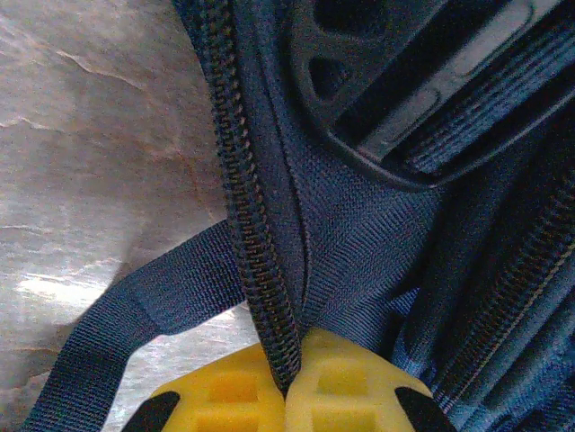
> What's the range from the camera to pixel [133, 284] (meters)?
Approximately 0.121 m.
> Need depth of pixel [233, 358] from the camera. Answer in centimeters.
Roughly 7.6 cm from the viewpoint.
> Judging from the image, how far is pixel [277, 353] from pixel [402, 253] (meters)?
Close to 0.058 m.
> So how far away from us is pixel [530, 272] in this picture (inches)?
Pixel [530, 272] sits about 3.2 in away.
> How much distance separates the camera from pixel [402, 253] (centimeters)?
I'd estimate 11.1 cm.
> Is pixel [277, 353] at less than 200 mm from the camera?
yes
